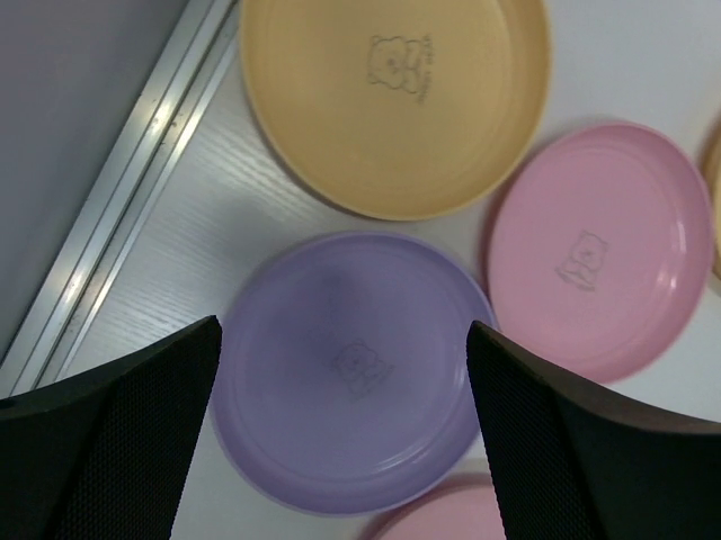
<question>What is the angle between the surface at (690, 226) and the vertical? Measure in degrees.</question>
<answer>Approximately 46 degrees</answer>
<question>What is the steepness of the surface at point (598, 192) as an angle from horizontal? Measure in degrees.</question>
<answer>Approximately 2 degrees</answer>
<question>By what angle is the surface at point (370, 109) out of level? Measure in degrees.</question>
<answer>Approximately 2 degrees</answer>
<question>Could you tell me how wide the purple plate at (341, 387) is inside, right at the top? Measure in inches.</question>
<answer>Approximately 7.3 inches</answer>
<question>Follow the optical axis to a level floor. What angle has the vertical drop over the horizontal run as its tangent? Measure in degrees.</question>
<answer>Approximately 75 degrees</answer>
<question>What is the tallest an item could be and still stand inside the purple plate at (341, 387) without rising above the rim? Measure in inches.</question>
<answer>Approximately 0.6 inches</answer>
